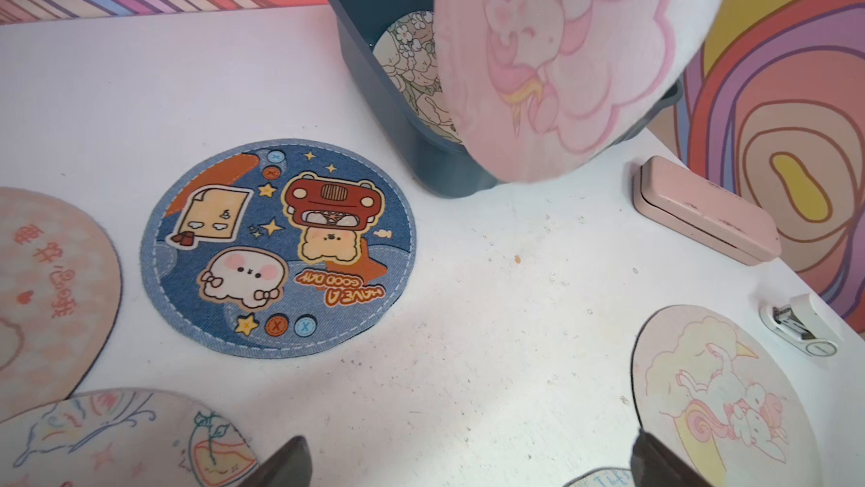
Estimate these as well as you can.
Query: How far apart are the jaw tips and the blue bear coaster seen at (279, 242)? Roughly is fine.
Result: 212 mm
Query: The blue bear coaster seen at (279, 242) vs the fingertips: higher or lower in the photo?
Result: higher
